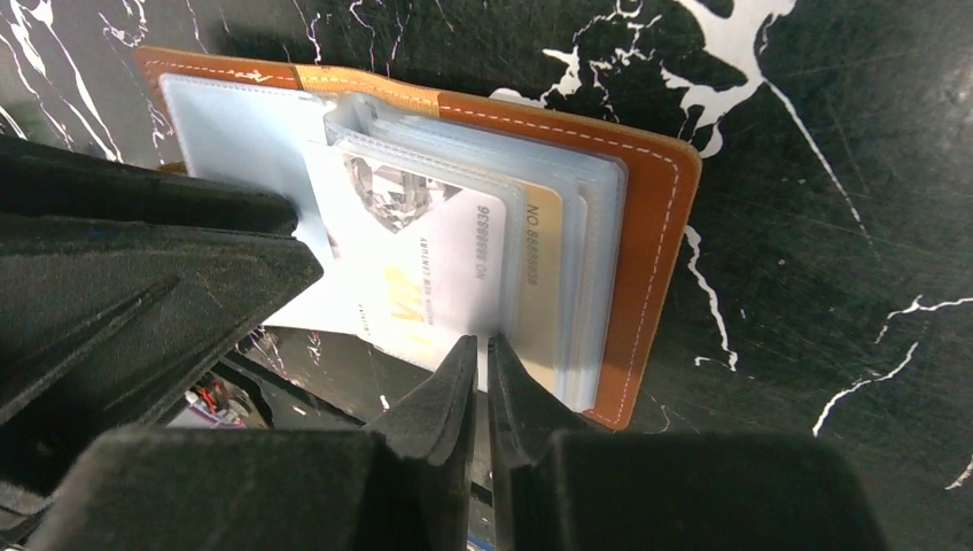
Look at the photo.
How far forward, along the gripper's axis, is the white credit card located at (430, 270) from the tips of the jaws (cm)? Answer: 0.7 cm
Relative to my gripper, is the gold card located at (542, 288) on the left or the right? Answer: right
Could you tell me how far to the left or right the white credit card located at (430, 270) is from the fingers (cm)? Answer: left 1.3 cm
